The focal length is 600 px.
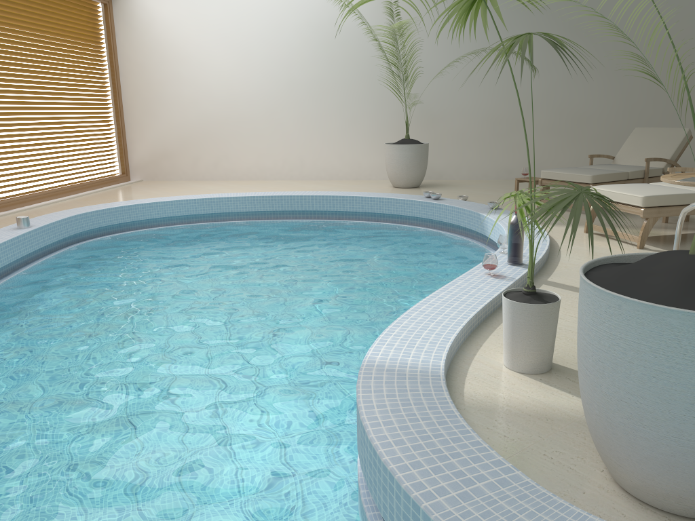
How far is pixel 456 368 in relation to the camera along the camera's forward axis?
2685 millimetres

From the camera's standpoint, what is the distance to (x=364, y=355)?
3.51 meters

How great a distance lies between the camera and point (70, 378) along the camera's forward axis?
10.7 feet

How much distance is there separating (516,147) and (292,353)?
7187 millimetres

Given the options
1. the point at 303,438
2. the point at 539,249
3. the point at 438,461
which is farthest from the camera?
the point at 539,249

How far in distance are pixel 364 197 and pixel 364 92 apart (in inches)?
112

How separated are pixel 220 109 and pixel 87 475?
8468mm

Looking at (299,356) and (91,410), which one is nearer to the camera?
(91,410)

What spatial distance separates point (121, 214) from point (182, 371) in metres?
4.39

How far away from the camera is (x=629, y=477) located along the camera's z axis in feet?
5.62

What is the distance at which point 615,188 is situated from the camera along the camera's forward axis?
5174 millimetres

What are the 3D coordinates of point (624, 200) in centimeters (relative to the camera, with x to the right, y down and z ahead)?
(230, -50, 499)

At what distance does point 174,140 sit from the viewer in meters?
10.3

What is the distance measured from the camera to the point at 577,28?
29.9 feet

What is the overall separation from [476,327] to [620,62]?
7.68 m

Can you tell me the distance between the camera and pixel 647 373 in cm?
154

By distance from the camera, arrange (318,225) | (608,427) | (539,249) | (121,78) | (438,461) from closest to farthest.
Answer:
1. (608,427)
2. (438,461)
3. (539,249)
4. (318,225)
5. (121,78)

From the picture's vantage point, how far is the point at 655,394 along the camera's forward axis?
154cm

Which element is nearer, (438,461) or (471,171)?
(438,461)

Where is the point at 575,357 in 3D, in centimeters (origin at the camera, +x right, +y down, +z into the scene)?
(106, 45, 278)

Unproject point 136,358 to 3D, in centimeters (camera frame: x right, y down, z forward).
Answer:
(-124, 57, 352)

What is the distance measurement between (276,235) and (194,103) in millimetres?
4270

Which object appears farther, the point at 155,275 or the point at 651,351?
the point at 155,275
